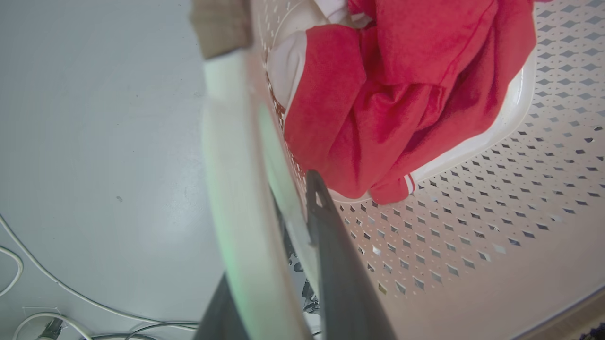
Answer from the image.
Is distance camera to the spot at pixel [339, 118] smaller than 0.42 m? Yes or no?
Yes.

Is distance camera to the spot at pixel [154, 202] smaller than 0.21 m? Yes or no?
No.

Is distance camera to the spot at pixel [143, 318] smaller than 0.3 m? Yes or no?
No.

